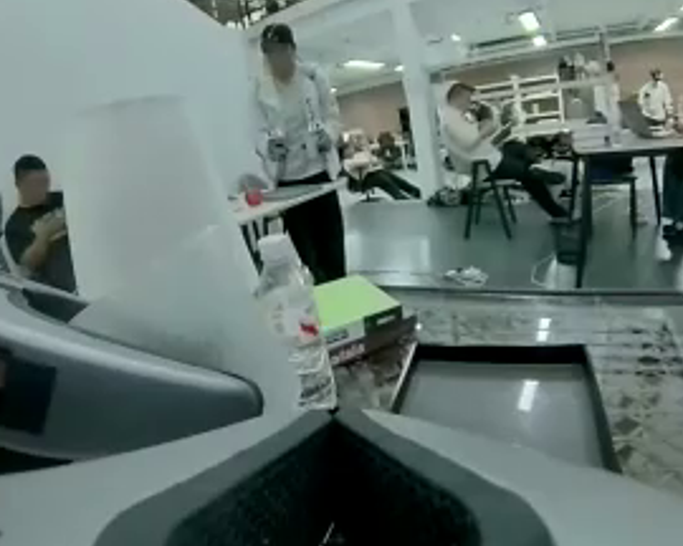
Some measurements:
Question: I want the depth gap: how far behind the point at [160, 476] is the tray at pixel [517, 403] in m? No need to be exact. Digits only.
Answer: 0.3

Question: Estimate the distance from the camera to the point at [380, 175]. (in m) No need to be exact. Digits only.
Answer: 4.2

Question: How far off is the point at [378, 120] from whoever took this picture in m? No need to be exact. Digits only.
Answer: 4.7

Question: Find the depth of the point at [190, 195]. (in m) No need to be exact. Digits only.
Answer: 0.3

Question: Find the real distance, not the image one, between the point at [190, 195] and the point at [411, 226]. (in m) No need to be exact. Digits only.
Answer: 3.3

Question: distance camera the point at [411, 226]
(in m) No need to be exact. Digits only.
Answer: 3.4

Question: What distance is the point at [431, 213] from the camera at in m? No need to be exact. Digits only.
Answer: 3.7

